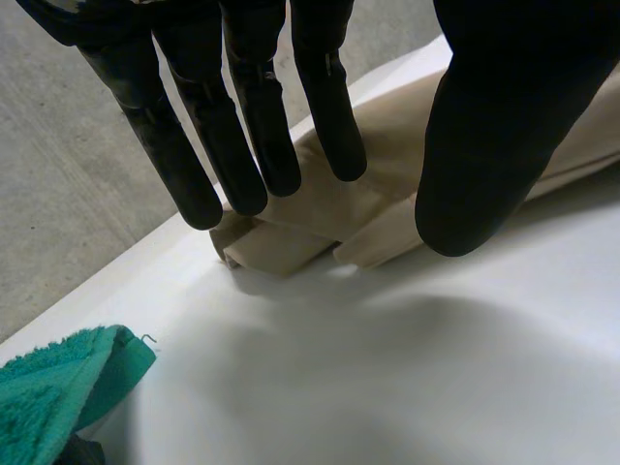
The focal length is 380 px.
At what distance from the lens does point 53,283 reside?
0.466 meters

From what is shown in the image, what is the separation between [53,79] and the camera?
471 mm

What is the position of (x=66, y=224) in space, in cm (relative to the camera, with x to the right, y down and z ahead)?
(-30.9, -1.5, 47.6)

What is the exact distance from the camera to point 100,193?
1.649 ft

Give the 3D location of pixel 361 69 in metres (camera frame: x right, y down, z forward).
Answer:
(0.115, -0.376, 0.855)

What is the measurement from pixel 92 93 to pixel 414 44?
0.812m

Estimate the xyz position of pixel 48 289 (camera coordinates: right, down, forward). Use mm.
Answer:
(-321, 66, 462)

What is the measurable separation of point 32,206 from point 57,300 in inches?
4.66

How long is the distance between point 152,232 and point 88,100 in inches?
7.49

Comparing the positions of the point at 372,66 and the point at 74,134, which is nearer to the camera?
the point at 74,134

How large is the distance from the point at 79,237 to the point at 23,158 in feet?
0.366

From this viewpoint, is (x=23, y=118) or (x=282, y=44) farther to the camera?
(x=282, y=44)

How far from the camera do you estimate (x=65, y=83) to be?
18.85 inches

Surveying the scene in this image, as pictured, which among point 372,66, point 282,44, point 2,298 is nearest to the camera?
point 2,298

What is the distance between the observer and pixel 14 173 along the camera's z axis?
1.453ft

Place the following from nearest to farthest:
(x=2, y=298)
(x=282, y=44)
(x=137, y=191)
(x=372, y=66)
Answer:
(x=2, y=298), (x=137, y=191), (x=282, y=44), (x=372, y=66)

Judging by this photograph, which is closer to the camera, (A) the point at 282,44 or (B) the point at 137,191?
(B) the point at 137,191

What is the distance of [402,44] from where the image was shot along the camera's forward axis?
3.154ft

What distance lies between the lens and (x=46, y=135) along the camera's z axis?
464mm

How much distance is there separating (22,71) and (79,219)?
18.5cm

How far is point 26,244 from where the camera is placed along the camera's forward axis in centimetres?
44.9

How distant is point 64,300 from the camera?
0.456m

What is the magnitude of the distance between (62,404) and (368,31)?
94.6 cm
